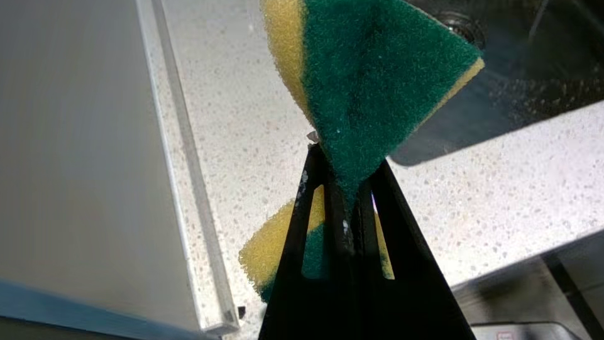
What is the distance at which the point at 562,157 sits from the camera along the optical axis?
0.323 m

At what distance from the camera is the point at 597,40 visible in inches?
24.96

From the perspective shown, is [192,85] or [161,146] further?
[192,85]

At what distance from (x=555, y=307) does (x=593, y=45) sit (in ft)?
1.968

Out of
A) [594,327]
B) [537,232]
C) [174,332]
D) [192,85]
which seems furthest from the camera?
[594,327]

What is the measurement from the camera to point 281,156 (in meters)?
0.346

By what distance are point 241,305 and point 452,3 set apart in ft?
2.089

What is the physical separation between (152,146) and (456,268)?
23.1cm

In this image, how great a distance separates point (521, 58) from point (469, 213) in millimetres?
451

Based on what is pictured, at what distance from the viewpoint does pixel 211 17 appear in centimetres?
41.8

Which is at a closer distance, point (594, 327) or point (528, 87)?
point (528, 87)

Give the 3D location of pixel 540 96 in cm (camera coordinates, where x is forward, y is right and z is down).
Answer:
(60.6, 35.9, -11.1)

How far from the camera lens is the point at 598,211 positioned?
303mm

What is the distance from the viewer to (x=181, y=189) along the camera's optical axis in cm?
29.2

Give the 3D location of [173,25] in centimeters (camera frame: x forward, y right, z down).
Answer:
(42.0, -13.2, -14.9)

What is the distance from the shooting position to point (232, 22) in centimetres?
41.3

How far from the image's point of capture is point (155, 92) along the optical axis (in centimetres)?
33.3

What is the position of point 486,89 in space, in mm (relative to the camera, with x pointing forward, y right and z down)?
(621, 283, -124)

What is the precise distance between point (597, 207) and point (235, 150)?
0.289 meters

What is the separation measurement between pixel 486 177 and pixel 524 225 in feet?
0.147

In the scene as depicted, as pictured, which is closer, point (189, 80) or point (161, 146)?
point (161, 146)

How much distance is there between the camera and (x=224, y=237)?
0.319 metres

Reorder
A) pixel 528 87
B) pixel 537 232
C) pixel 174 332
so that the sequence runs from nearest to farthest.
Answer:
1. pixel 174 332
2. pixel 537 232
3. pixel 528 87
